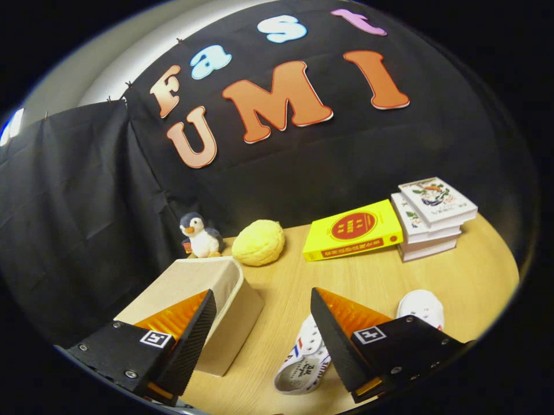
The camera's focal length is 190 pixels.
How far is the penguin toy near (200, 236) located from the wooden table near (382, 276)?
a) 30.9cm
b) 61.7cm
b
Seen from the camera, which is farther off, the wooden table near (382, 276) or the yellow plush ball near (259, 242)?
a) the wooden table
b) the yellow plush ball
b
I'm trying to figure out how much farther back the penguin toy near (200, 236) is than the point at (250, 310). Any idea?
a) 34.3cm
b) 19.2cm
a
Which is nearer to the camera, would you say: the point at (336, 238) or the point at (324, 128)?
a) the point at (336, 238)
b) the point at (324, 128)
a
What's the depth to the yellow book near (353, 230)?
a) 95.3cm
b) 46.2cm
b
